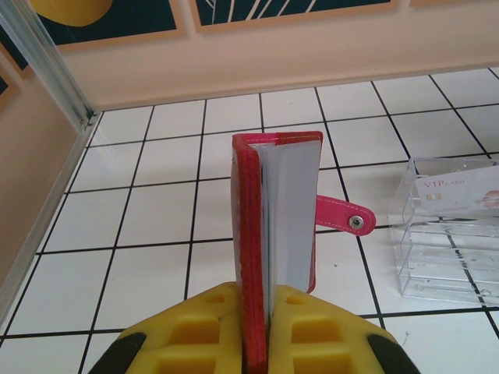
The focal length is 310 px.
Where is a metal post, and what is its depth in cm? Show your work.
Position in the image: (47, 70)
Edge pixels: (34, 70), (58, 54)
Apparent size = √((58 − 34)² + (70 − 54)²) = 29 px
True size ≈ 4.9 cm
Distance = focal length × true size ÷ apparent size = 310 × 4.9 ÷ 29 = 52.4 cm
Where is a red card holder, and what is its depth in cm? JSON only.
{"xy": [251, 226], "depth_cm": 6.1}
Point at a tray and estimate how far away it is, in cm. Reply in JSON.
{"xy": [443, 263], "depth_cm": 32.6}
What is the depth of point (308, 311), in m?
0.074
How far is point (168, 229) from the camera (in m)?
0.396
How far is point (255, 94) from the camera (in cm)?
56.1
